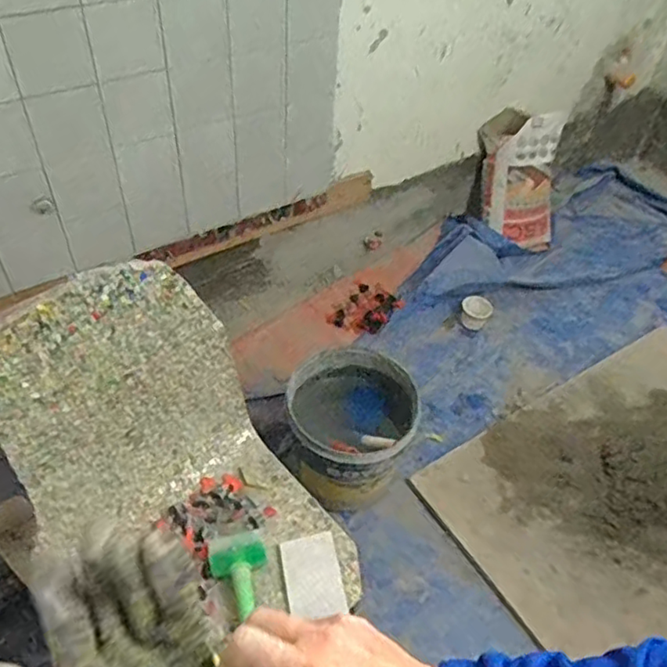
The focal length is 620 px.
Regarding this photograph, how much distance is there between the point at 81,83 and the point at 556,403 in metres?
1.44

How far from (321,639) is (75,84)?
1155 millimetres

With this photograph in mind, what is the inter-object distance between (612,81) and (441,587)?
1765 mm

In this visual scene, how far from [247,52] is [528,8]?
820 millimetres

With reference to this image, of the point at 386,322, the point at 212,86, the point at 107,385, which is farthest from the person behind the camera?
the point at 386,322

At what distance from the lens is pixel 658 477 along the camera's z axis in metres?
1.63

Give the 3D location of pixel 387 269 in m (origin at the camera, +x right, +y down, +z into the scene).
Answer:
(0.179, -0.213, 2.059)

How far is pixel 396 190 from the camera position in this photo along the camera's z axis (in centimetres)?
198.7

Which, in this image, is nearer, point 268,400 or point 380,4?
point 380,4

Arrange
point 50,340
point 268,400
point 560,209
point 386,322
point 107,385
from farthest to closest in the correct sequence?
point 560,209 → point 386,322 → point 268,400 → point 107,385 → point 50,340

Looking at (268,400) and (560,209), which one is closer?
(268,400)

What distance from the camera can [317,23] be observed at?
4.525 feet

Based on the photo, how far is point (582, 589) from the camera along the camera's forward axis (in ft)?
4.71

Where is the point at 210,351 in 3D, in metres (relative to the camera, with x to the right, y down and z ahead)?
(-0.216, 0.032, 1.089)

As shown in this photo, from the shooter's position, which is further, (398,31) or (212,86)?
(398,31)

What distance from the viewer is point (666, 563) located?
58.59 inches

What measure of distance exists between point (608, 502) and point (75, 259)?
1438 mm

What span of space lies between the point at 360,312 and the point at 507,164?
2.200ft

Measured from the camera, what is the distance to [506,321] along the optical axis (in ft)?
6.56

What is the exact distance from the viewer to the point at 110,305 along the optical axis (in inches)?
36.87

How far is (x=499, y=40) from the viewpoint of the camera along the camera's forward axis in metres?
1.72

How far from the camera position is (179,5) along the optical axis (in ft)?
3.84

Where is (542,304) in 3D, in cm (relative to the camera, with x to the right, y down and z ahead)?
(68.4, -9.4, 202.5)
